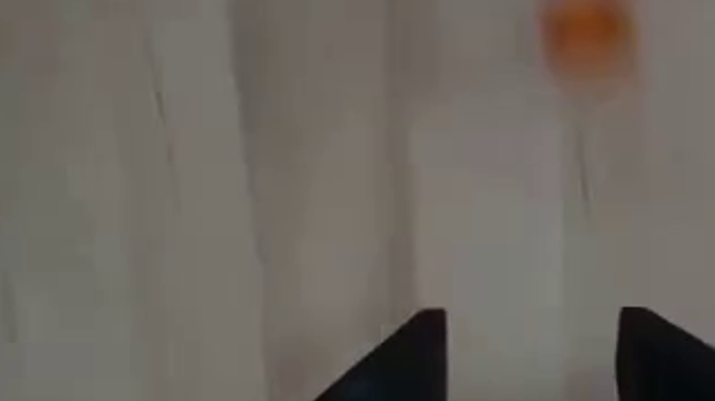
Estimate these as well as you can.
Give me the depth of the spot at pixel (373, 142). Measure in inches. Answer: 8
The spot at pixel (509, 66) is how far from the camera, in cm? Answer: 19
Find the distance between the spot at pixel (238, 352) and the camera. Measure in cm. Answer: 23
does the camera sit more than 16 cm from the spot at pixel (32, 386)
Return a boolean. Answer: true
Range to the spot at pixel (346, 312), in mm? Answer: 218
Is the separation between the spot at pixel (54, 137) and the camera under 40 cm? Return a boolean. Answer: true
